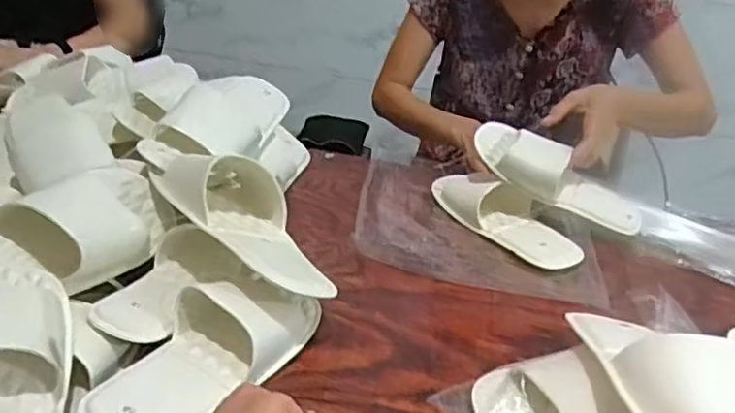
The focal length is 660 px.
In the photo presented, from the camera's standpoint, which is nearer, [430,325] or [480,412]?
[480,412]

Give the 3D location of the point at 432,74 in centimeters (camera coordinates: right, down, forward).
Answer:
(13.3, -26.9, 133.4)

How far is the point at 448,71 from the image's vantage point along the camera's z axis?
47.43 inches

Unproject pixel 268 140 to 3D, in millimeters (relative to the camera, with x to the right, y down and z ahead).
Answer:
(-121, -81, 802)

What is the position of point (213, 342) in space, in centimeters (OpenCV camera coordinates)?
(-13.2, 11.7, 56.5)

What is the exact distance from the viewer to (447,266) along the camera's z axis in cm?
73.6

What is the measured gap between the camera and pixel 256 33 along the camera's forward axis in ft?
7.692

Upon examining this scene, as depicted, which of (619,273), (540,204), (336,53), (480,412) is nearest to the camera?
(480,412)

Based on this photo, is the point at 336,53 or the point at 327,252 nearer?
the point at 327,252

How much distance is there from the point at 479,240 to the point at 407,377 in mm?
268

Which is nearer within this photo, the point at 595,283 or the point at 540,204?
the point at 595,283

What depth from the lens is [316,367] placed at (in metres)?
0.566

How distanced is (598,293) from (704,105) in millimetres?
476

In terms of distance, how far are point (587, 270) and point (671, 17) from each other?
52.5 centimetres

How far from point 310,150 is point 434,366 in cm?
50.4

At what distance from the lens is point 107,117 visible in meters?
0.784

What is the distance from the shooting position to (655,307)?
0.660 metres

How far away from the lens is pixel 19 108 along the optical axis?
0.827 meters

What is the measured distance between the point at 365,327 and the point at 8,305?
0.976 ft

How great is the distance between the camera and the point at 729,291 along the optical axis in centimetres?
74.0

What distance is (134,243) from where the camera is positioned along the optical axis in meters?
0.625

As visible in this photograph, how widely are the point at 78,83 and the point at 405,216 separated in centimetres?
44.1

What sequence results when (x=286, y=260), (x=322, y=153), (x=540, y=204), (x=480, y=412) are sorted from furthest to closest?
1. (x=322, y=153)
2. (x=540, y=204)
3. (x=286, y=260)
4. (x=480, y=412)
